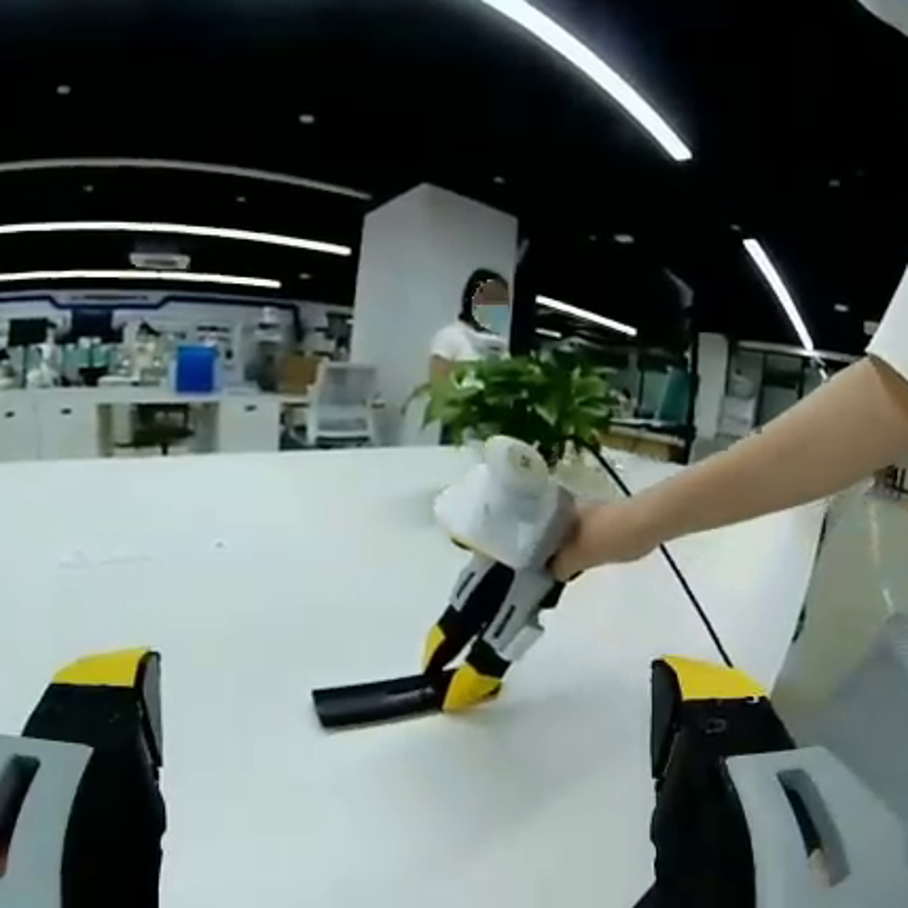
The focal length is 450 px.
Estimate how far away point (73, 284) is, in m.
3.998
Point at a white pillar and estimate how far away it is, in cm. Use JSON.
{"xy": [428, 235], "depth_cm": 305.3}
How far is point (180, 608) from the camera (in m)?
0.392
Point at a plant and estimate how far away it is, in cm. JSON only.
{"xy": [551, 401], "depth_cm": 69.6}
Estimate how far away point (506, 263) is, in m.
3.402
